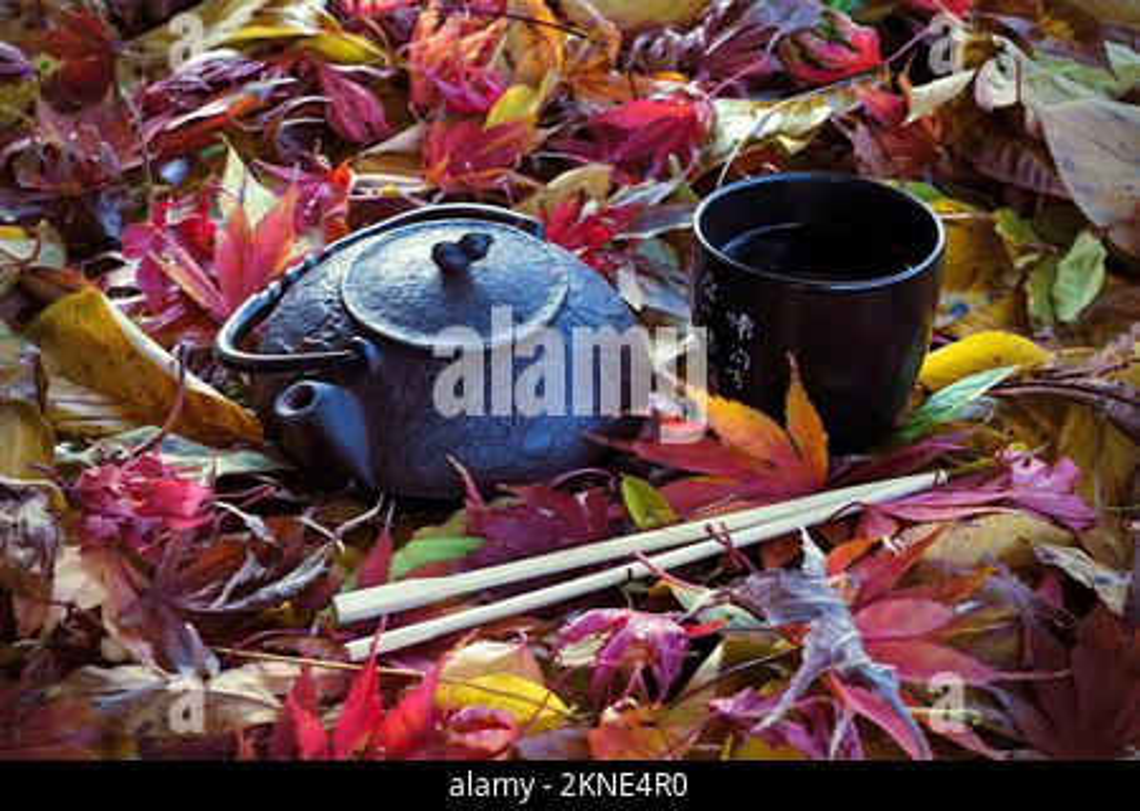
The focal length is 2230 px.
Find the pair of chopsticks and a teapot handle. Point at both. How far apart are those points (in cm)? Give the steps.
Pair of chopsticks: at (601, 553), depth ≈ 73.5 cm
Teapot handle: at (307, 264), depth ≈ 80.2 cm
Gap across the image ≈ 14.4 cm
Depth gap = 80.2 - 73.5 = 6.7 cm
Straight-line distance = √(gap across the image² + depth gap²) = √(14.4² + 6.7²) = 15.9 cm
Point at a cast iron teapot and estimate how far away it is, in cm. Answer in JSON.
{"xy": [411, 348], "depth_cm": 74.6}
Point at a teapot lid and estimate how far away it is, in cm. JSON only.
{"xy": [454, 285], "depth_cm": 75.6}
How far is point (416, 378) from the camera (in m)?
0.747
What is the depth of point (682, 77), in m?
0.960
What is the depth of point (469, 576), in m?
0.723
